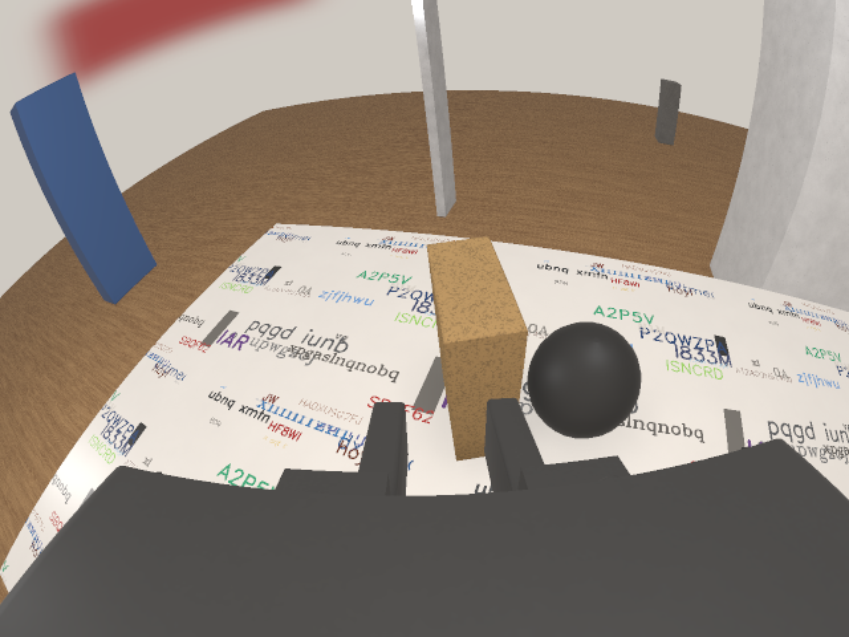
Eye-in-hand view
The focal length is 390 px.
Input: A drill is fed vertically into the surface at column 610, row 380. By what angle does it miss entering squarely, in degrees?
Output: 38°
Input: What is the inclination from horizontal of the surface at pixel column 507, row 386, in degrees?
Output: 90°
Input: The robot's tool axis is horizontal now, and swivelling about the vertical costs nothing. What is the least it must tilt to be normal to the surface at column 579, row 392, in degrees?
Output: 39°
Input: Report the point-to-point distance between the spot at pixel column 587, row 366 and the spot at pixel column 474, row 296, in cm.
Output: 6.9 centimetres
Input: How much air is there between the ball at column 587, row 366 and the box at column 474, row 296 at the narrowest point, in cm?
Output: 1.3 centimetres
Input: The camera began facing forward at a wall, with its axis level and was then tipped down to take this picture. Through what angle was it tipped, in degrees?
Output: 43°
